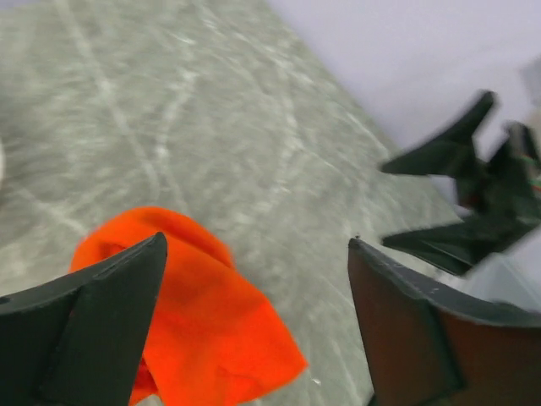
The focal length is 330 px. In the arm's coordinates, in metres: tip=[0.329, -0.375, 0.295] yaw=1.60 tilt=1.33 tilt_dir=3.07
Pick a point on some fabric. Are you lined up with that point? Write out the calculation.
Fabric: at (221, 348)
Going straight down, the gripper lands at: (179, 304)
Offset right in the image: about 0.049 m
Offset up in the image: about -0.039 m
Image right, in the arm's axes = (cos(yaw), sin(yaw)) = (cos(1.60), sin(1.60)) = (-0.029, 1.000)
Image up, in the arm's axes = (-sin(yaw), cos(yaw)) = (-1.000, -0.029)
Move = offset right * image right + offset up * image up = 0.049 * (-0.029, 1.000) + (-0.039) * (-1.000, -0.029) = (0.038, 0.050) m
Target = tip + move = (0.329, -0.375) + (0.038, 0.050) = (0.367, -0.325) m
Distance to move = sqrt(0.038^2 + 0.050^2) = 0.063 m
Lined up (within 0.02 m)? 0.063 >= 0.02, so no
